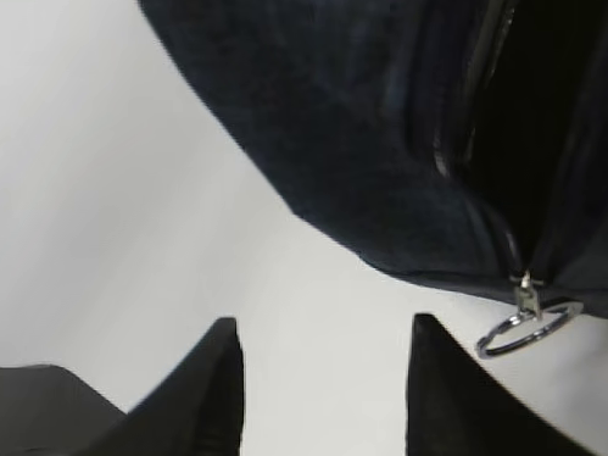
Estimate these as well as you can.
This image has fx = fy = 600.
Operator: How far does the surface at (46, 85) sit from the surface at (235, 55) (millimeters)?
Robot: The estimated distance from the surface at (46, 85) to the surface at (235, 55) is 334 mm.
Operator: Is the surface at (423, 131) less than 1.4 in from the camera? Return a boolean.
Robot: false
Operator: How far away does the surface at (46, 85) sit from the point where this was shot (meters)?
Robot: The camera sees the surface at (46, 85) at a depth of 0.381 m.
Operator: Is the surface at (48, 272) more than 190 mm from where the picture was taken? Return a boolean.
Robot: true
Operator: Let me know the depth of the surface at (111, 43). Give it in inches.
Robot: The surface at (111, 43) is at a depth of 14.2 in.
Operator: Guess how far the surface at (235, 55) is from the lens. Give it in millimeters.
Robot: The surface at (235, 55) is at a depth of 89 mm.
